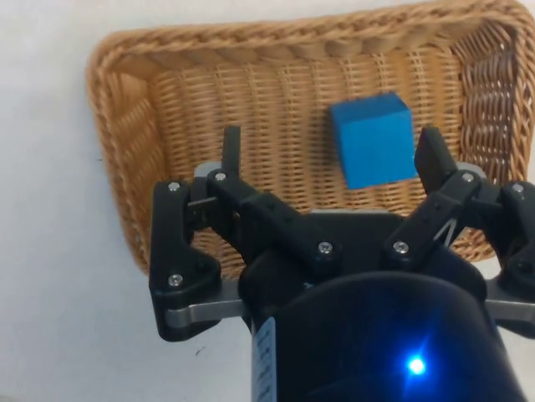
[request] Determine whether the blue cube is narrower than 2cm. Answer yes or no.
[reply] No
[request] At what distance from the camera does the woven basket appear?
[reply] About 35.7cm
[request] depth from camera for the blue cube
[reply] About 35.2cm
